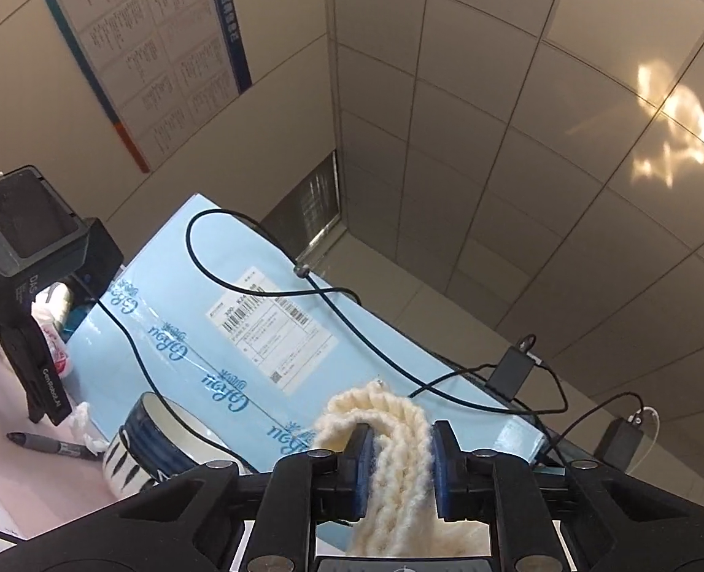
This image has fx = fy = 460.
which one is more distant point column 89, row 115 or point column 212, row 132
point column 212, row 132

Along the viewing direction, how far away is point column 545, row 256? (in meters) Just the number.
2.93

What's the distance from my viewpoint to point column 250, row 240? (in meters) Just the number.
0.49

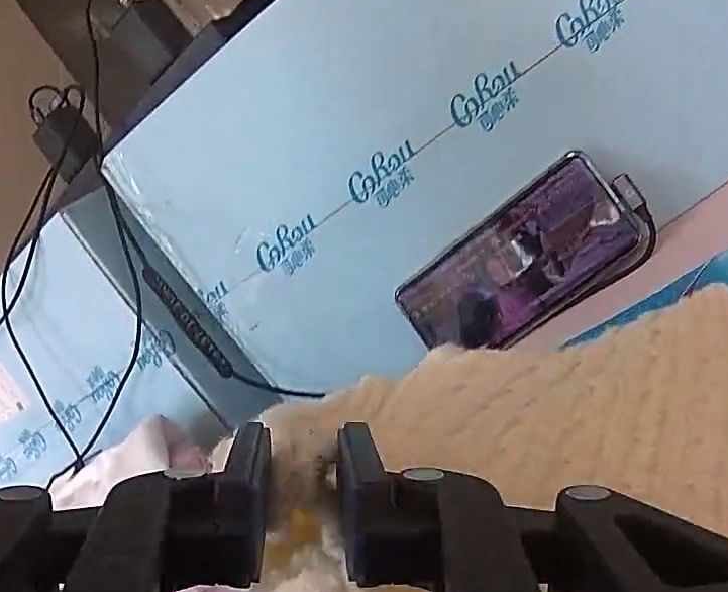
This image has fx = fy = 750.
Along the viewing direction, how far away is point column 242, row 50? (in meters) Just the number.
0.50

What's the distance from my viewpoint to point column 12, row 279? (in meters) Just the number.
0.64

